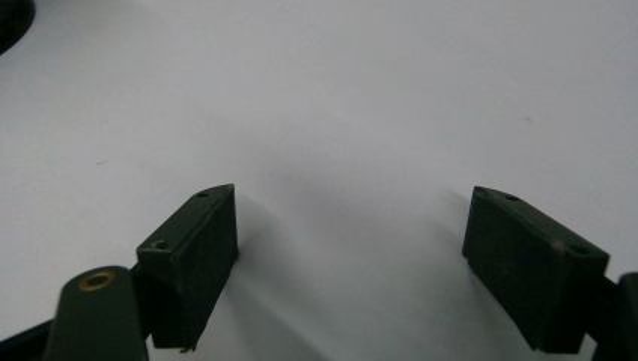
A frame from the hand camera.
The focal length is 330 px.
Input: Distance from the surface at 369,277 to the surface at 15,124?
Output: ~5.9 inches.
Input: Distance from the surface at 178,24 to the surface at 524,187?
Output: ~6.6 inches.
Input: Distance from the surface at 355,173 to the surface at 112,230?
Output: ~3.3 inches.
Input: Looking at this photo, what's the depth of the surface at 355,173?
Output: ~4.6 inches.
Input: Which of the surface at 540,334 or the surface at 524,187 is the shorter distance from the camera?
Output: The surface at 540,334.
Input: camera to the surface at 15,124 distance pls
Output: ~5.1 inches.
